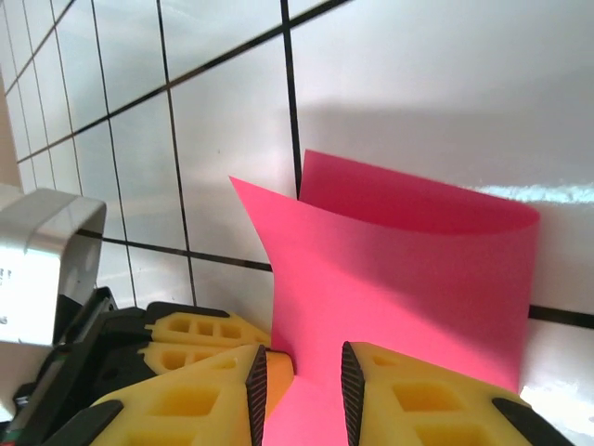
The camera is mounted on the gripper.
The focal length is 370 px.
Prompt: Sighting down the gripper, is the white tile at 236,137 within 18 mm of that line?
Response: No

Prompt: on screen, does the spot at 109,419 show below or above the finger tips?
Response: Below

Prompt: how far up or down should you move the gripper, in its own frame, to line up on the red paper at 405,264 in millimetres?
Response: Up: 7 mm

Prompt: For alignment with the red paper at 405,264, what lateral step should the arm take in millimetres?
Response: Right: 34 mm

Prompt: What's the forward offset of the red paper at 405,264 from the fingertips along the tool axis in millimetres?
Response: 35 mm

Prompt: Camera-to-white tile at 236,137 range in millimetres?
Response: 176 mm

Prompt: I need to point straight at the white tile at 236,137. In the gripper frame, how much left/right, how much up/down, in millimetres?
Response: Left: 32 mm, up: 32 mm

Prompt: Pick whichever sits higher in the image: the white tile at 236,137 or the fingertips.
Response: The white tile at 236,137

